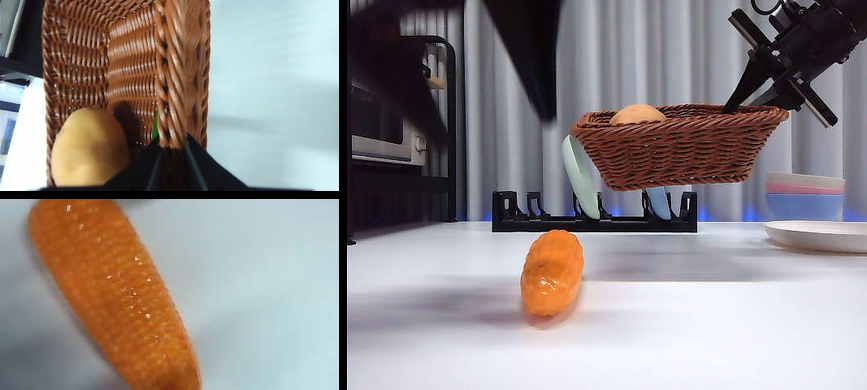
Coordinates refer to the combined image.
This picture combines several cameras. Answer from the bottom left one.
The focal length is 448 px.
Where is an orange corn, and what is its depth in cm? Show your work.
Location: (115, 294)
Endpoints: (82, 324), (160, 277)
Size in the image = sqrt((160 - 82)^2 + (324 - 277)^2) = 91 px
Real size ≈ 4.5 cm
Distance from the camera = focal length * real size / size in the image = 448 * 4.5 / 91 = 22.2 cm
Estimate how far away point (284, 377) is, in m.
0.27
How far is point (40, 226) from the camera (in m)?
0.22
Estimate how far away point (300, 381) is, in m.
0.27
